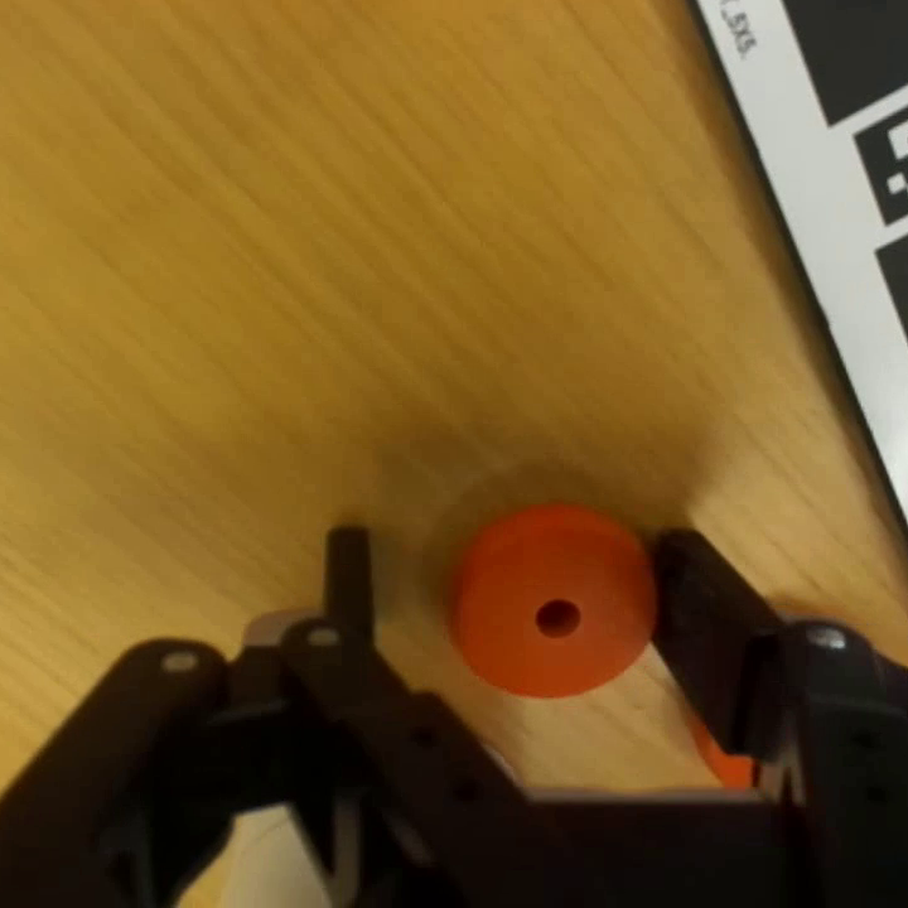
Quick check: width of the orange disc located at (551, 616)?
34 millimeters

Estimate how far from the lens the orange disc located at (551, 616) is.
165 millimeters

